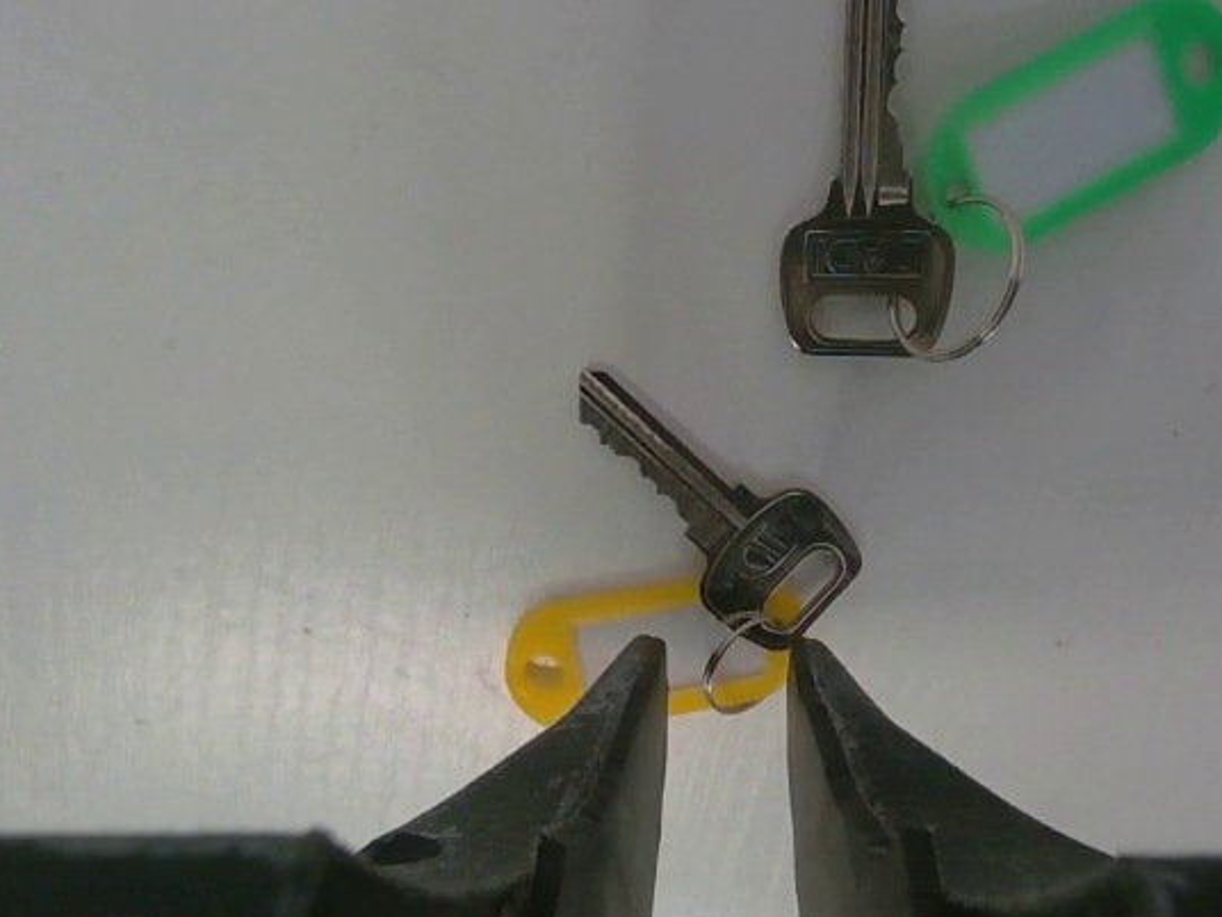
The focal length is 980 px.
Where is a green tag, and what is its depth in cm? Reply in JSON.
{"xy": [1106, 112], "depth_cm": 13.5}
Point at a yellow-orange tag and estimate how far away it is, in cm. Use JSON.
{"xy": [543, 651], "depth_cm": 15.8}
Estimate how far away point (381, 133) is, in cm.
13.0
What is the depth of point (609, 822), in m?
0.086
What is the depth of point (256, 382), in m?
0.140
